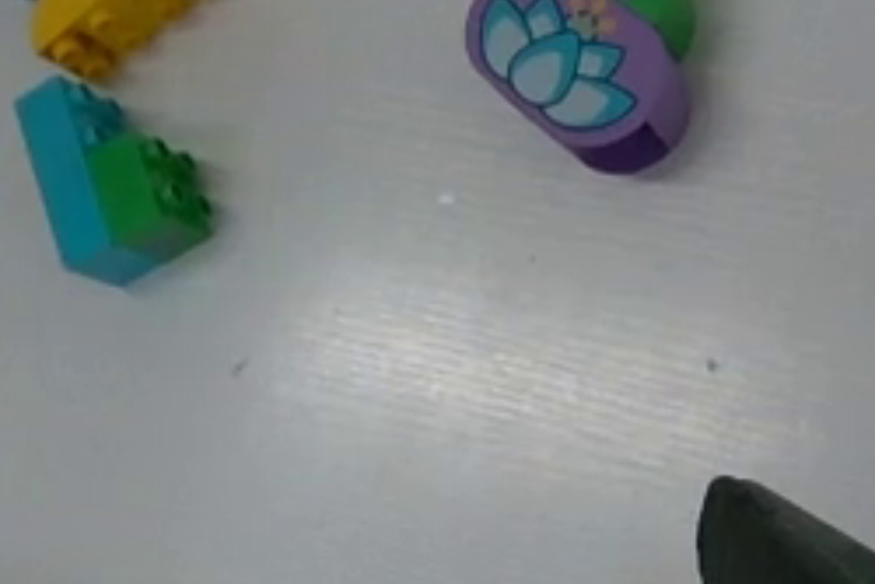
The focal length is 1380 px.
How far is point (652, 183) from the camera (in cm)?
38.6
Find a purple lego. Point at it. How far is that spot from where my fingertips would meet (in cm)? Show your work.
Where the fingertips would meet: at (302, 509), depth ≈ 14.9 cm
Purple lego: at (554, 43), depth ≈ 37.0 cm
Ahead = object depth − fingertip depth = 37.0 − 14.9 = 22.1 cm
Right of the fingertips ≈ 5.9 cm
Down from the fingertips ≈ -9.7 cm
Total distance = √(ahead² + right² + down²) = √(22.1² + 5.9² + (-9.7)²) = 24.8 cm
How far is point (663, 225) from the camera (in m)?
0.383
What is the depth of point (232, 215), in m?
0.442
